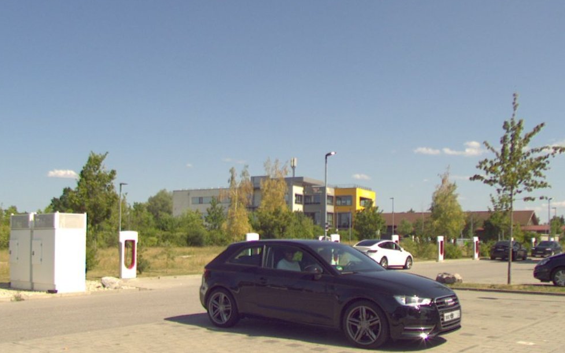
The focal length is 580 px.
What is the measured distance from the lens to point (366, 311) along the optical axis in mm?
7610

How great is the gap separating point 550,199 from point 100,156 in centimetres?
2222

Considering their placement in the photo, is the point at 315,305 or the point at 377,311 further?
the point at 315,305

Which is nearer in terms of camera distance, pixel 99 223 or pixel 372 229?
pixel 99 223

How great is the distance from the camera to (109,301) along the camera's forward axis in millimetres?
14340

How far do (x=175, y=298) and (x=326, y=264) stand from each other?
6.67 metres

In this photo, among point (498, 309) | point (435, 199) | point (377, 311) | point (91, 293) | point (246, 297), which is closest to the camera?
point (377, 311)

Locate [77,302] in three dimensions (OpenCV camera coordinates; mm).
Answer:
(-5242, 3110, 14149)

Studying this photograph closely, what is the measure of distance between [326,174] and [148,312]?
68.4 ft

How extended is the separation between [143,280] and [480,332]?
1498cm

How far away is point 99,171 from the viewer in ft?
96.6

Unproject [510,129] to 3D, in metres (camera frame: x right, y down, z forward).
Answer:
(6.56, -1.29, 17.49)

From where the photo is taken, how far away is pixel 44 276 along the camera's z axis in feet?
52.5

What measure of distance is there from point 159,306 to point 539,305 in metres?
8.36

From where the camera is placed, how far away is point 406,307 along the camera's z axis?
738 centimetres

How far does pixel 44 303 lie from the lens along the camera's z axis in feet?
46.1

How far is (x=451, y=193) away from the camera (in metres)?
68.6

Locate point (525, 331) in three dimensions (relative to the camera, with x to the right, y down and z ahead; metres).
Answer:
(3.54, 2.22, 8.59)

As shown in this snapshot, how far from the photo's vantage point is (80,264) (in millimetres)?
16351

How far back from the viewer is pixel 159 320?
9.82 m

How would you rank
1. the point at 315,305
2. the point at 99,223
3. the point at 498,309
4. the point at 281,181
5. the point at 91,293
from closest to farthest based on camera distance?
the point at 315,305 < the point at 498,309 < the point at 91,293 < the point at 99,223 < the point at 281,181

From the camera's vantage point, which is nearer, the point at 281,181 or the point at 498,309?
the point at 498,309

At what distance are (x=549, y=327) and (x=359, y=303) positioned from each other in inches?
134
